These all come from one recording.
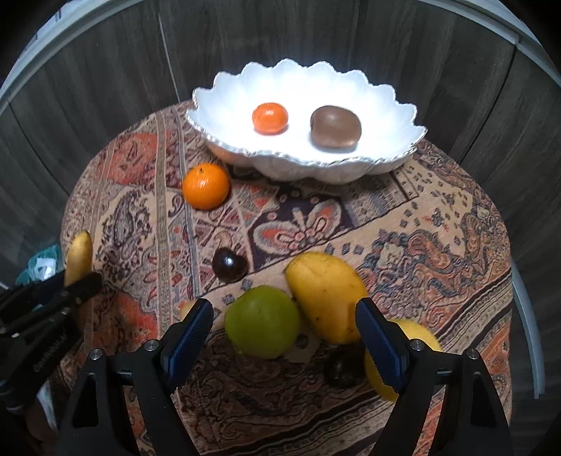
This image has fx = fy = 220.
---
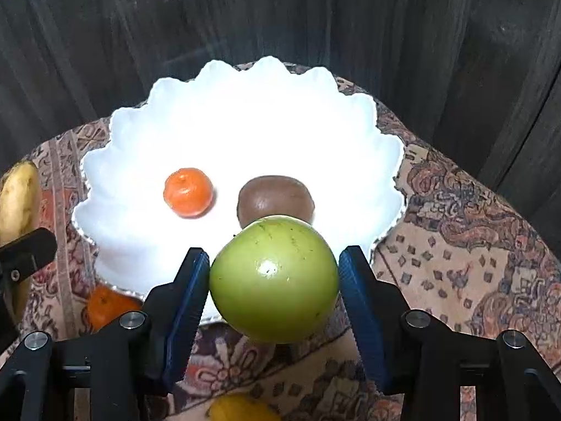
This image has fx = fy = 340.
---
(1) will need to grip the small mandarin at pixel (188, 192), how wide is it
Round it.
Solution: Approx. 5 cm.
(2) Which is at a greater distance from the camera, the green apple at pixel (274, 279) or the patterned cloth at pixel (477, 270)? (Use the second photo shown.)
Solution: The patterned cloth.
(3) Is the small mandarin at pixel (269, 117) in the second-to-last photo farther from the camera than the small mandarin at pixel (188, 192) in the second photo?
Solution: No.
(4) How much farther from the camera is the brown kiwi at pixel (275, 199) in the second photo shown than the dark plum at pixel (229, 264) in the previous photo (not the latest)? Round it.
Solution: 11 cm.
